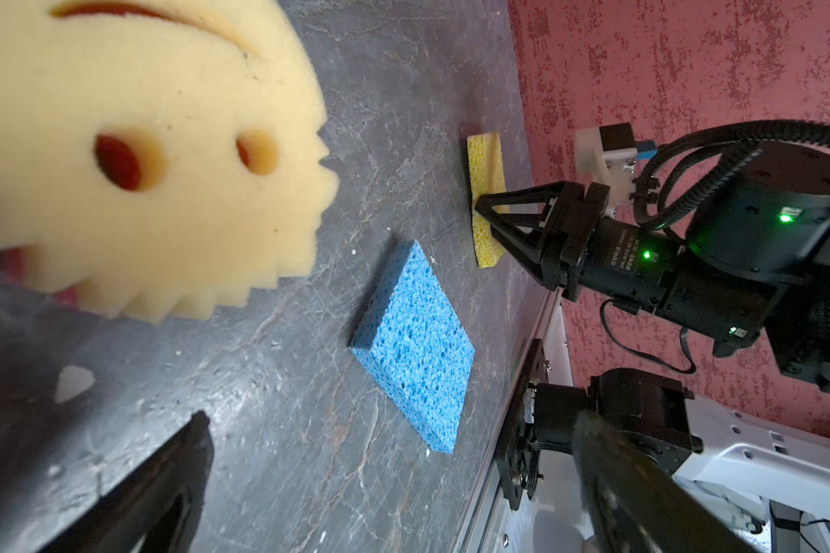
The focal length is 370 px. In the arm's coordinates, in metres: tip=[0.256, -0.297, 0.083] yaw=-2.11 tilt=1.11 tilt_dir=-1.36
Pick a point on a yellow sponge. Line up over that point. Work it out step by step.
Yellow sponge: at (485, 144)
Where the gripper would land: (221, 398)
Error right in the image ≈ 0.238 m
Error up in the image ≈ 0.171 m
Image right, in the arm's axes = (cos(yaw), sin(yaw)) = (cos(-2.11), sin(-2.11)) = (-0.513, -0.858)
Image up, in the arm's axes = (-sin(yaw), cos(yaw)) = (0.858, -0.513)
Move = error right × image right + error up × image up = 0.238 × (-0.513, -0.858) + 0.171 × (0.858, -0.513) = (0.025, -0.292) m
Target = tip + move = (0.256, -0.297) + (0.025, -0.292) = (0.281, -0.589) m
Length of the move = √(0.025² + (-0.292)²) = 0.293 m
Lined up already (within 0.02 m)? 0.293 ≥ 0.02, so no
